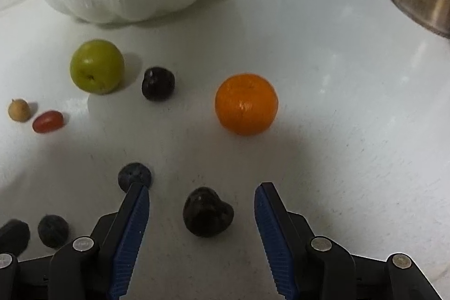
| grip width for the orange at pixel column 247, row 102 | 44 millimetres |
| the glossy black lobed fruit at pixel column 206, row 215 distance to camera | 150 millimetres |
| true width of the glossy black lobed fruit at pixel column 206, row 215 | 28 millimetres |
| the orange at pixel column 247, row 102 depth (from camera) | 189 millimetres |
